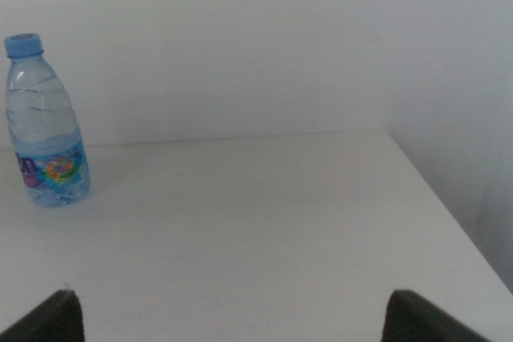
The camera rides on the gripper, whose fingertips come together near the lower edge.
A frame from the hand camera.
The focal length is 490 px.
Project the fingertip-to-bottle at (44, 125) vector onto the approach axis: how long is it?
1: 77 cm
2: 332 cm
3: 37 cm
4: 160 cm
3
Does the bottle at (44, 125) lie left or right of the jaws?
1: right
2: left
2
